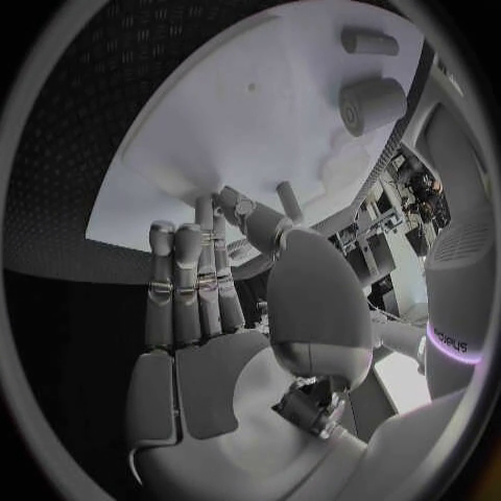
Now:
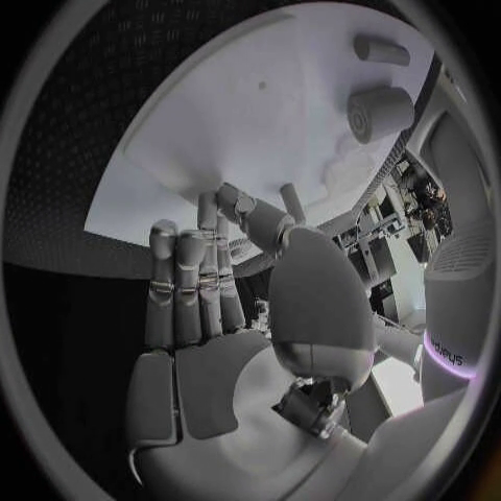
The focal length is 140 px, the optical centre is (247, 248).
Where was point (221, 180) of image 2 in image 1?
[220, 183]
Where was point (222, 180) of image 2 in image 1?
[221, 183]
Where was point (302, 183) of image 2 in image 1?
[298, 180]
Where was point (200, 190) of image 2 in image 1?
[199, 194]
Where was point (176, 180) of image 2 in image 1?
[174, 184]
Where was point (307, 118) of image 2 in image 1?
[299, 116]
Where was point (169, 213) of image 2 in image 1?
[168, 215]
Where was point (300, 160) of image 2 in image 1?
[295, 158]
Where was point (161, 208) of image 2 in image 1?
[160, 212]
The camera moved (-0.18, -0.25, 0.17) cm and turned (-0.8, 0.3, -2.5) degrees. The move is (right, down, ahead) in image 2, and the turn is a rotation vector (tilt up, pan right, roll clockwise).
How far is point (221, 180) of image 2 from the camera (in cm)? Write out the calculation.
Same point in image 1: (220, 183)
Lens distortion: too large to triangulate
Depth by eye ≈ 11.5 cm
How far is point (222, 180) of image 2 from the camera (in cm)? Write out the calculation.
Same point in image 1: (221, 183)
Lens distortion: too large to triangulate
Depth by eye ≈ 11.6 cm
